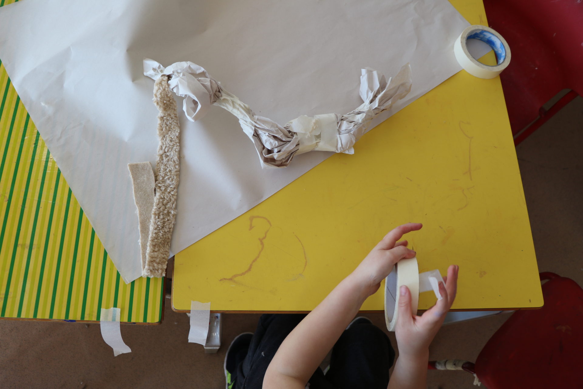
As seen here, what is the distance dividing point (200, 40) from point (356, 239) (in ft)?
1.62

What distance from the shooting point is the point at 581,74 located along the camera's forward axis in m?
0.83

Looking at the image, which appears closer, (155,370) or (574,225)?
(155,370)

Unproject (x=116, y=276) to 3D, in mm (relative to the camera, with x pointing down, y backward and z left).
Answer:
(135, -594, 288)

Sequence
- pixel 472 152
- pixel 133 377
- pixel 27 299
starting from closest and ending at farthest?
pixel 27 299
pixel 472 152
pixel 133 377

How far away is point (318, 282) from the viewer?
614 mm

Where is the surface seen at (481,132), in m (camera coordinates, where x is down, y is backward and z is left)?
(-0.12, -0.71, -0.37)

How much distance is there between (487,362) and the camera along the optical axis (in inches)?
30.0

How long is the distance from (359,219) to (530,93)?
24.7 inches

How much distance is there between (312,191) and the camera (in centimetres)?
65

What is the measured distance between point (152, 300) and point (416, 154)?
0.53 m

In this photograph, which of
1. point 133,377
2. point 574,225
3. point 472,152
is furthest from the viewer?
point 574,225

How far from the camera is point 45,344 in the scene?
1056mm

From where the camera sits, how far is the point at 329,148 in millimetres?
648

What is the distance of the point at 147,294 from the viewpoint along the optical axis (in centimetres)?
60

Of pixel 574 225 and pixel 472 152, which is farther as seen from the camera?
pixel 574 225

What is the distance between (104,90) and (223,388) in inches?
34.5

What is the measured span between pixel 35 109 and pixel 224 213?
394 millimetres

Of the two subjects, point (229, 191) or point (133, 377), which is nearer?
point (229, 191)

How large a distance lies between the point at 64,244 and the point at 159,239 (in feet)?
0.52

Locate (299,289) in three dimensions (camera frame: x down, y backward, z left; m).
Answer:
(0.16, -0.61, -0.01)

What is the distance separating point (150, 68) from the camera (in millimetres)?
672

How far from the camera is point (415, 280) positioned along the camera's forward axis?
56 cm
